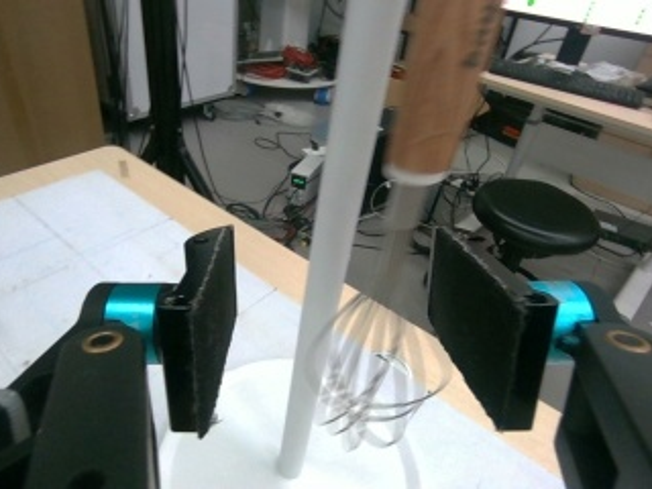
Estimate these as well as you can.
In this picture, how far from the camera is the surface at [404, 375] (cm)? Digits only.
43
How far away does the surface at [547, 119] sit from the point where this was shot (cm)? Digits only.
183
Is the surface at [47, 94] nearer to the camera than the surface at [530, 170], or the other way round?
surface at [47, 94]
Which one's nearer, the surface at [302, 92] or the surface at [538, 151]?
surface at [538, 151]
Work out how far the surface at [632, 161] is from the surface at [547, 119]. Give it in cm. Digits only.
34
